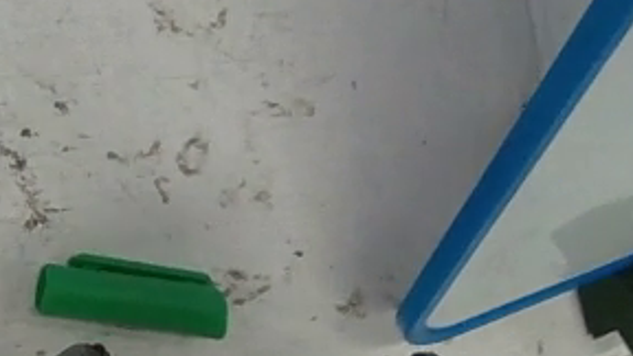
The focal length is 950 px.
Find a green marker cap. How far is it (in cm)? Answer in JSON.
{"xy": [110, 291], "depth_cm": 20.5}
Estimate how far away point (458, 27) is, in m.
0.253
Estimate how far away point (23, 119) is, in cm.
20.4
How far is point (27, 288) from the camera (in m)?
0.205
